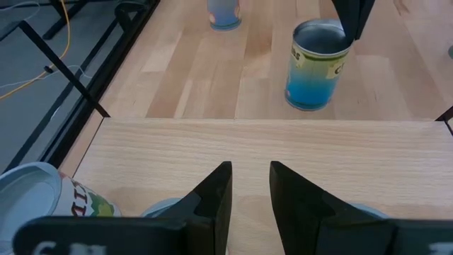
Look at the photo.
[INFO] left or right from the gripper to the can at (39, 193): left
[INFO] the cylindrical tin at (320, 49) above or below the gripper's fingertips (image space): above
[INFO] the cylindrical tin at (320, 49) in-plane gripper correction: 9 cm to the right, 5 cm up
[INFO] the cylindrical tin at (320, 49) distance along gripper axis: 17 cm
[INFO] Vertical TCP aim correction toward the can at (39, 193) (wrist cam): down
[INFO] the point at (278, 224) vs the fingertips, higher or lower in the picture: lower
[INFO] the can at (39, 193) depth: 16 cm
